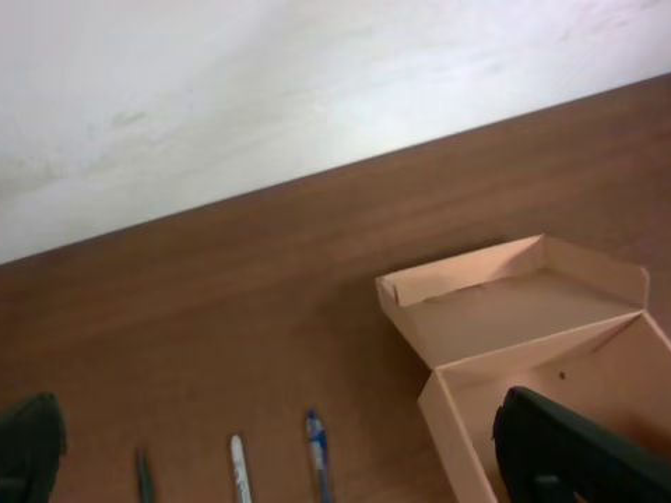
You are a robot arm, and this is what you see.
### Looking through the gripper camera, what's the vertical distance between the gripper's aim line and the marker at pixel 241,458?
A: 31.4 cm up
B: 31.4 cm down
B

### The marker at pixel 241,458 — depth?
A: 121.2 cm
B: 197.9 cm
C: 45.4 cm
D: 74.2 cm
C

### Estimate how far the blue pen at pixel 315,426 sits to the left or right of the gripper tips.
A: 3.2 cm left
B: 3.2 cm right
B

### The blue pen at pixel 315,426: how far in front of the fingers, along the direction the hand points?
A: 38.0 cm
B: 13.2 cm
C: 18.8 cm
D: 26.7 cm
D

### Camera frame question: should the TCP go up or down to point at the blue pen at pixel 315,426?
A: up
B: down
B

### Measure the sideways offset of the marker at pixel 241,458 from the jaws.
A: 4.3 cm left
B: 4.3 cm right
A

